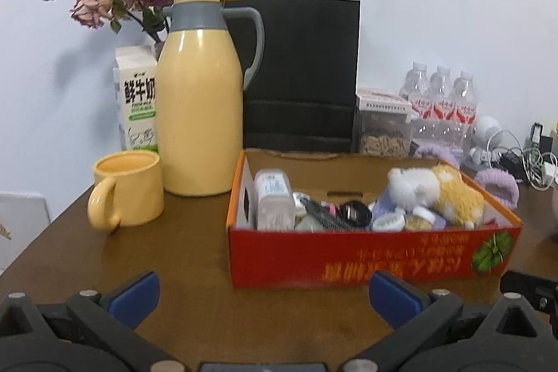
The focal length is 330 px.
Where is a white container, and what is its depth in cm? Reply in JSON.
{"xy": [273, 190], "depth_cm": 37.1}
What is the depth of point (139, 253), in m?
0.365
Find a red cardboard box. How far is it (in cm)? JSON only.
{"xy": [324, 258], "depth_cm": 29.6}
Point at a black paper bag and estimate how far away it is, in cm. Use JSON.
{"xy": [300, 97], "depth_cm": 59.2}
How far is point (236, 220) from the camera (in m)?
0.310
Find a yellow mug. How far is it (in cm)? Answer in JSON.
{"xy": [128, 193], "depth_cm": 39.7}
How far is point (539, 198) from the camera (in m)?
0.537
